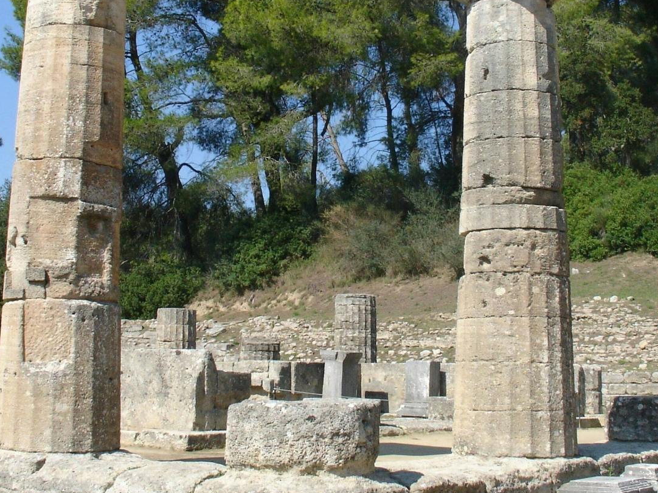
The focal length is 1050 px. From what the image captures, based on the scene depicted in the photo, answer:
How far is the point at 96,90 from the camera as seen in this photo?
7614mm

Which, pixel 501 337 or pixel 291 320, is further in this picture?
pixel 291 320

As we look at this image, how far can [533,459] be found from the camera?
7.64 metres

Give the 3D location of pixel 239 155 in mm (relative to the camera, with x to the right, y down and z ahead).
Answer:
(-2499, -2563, 29448)

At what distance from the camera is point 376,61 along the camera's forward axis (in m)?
28.8

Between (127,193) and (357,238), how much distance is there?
24.5 ft

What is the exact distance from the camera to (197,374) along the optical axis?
11.0 metres

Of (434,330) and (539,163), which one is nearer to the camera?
(539,163)

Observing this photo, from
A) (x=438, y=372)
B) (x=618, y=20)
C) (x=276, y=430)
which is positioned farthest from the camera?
(x=618, y=20)

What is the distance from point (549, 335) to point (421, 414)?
781 cm

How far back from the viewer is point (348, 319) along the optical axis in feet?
67.5

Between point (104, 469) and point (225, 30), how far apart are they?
2318 centimetres

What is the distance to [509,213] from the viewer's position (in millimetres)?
7909

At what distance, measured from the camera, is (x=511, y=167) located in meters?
7.94

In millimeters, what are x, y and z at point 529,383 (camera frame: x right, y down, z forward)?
(1463, 998, 7713)

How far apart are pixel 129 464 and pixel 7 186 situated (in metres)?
27.5

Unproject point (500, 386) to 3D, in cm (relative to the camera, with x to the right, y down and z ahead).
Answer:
(125, 102, 776)

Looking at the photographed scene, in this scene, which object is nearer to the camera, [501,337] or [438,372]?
[501,337]

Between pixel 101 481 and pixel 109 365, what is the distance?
103cm

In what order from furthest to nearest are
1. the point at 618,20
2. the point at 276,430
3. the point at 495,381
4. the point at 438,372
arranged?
the point at 618,20
the point at 438,372
the point at 495,381
the point at 276,430

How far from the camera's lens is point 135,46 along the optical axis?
30319mm

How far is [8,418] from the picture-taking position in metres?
7.38

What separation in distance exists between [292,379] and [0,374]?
25.9 ft
